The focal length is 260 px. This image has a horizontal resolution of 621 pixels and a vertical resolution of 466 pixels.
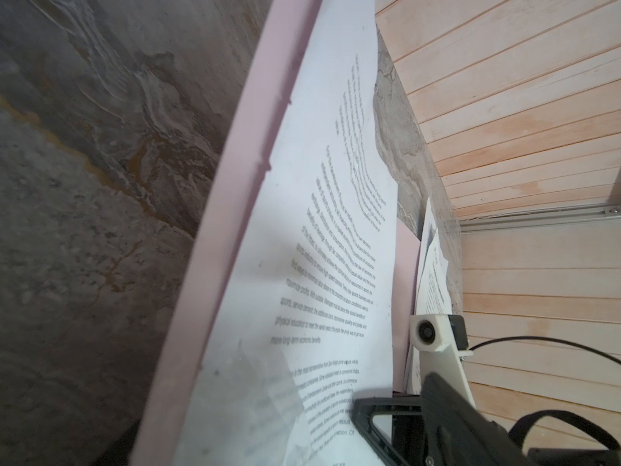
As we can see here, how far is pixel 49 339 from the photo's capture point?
8.5cm

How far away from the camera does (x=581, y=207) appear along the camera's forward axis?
28.49 inches

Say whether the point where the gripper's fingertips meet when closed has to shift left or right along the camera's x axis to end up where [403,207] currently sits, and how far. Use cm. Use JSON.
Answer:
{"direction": "right", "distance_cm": 13.8}

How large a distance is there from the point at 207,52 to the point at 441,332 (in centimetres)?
25.9

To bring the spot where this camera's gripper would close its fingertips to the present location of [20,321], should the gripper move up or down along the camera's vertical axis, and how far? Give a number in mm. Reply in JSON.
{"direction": "up", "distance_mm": 28}

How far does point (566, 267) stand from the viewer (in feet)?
2.361

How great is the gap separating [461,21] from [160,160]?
1.496 ft

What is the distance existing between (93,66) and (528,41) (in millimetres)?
536

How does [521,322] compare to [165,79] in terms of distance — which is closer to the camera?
[165,79]

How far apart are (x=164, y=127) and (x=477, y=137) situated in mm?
623

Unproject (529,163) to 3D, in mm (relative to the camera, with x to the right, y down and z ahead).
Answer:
(505, -149, 609)

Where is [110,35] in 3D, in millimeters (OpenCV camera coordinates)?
(-81, -74, 107)

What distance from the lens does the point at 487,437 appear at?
63mm

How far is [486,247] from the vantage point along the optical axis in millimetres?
844

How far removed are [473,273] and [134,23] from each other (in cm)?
96.6

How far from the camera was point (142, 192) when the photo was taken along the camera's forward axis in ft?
0.363

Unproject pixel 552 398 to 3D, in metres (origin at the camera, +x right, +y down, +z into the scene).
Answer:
(0.611, 0.391, 0.650)

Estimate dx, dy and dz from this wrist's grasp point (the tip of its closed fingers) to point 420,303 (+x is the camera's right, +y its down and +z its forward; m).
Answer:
(0.172, 0.050, 0.312)

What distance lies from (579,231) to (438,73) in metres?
0.651

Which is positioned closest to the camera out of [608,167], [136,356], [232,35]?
[136,356]

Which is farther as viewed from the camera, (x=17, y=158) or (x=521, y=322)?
(x=521, y=322)

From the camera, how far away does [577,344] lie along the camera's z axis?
0.648 m

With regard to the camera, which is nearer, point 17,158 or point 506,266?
point 17,158

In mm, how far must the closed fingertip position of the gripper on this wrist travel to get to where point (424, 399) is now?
42

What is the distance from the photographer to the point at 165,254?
0.380 ft

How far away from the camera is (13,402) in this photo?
0.252 ft

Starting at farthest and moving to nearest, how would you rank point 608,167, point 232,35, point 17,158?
point 608,167
point 232,35
point 17,158
